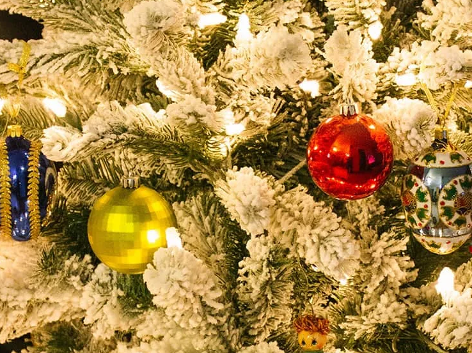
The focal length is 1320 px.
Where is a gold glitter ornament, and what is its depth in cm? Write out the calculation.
Pixel: (129, 227)
Endpoints: (110, 267), (148, 187)
Span in the image = sqrt((148 - 110)^2 + (267 - 187)^2) = 89 px
Actual span: about 6.6 cm
Distance from the camera = focal length * actual span / span in the image = 1320 * 6.6 / 89 = 97.9 cm
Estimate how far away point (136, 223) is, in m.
0.98
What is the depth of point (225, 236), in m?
1.00
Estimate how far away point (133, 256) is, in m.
0.98
